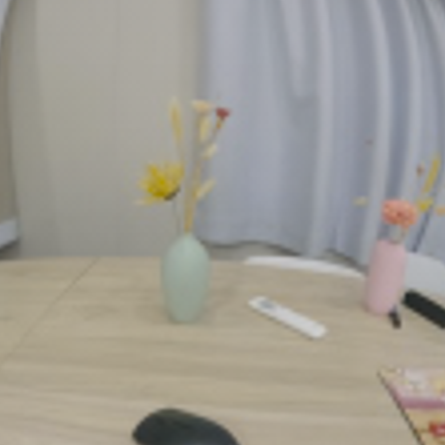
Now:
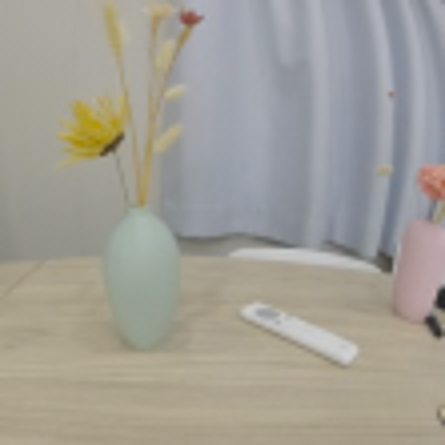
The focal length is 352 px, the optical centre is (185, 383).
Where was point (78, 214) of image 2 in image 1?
[117, 218]
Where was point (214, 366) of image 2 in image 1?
[229, 336]
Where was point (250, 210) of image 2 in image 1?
[264, 221]
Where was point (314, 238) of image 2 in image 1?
[316, 248]
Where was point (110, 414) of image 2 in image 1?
[165, 358]
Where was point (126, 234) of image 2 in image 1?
[178, 250]
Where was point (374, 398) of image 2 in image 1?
[332, 360]
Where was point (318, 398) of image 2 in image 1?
[294, 357]
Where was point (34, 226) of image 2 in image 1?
[78, 226]
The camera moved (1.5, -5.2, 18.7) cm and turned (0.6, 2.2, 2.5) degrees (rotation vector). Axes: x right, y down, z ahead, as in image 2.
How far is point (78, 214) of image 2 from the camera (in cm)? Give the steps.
Match in image 1: (117, 218)
Lens distortion: too large to triangulate
Estimated depth ≈ 92.2 cm
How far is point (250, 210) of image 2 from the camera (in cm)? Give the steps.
Match in image 1: (264, 221)
Lens distortion: too large to triangulate
Estimated depth ≈ 89.4 cm
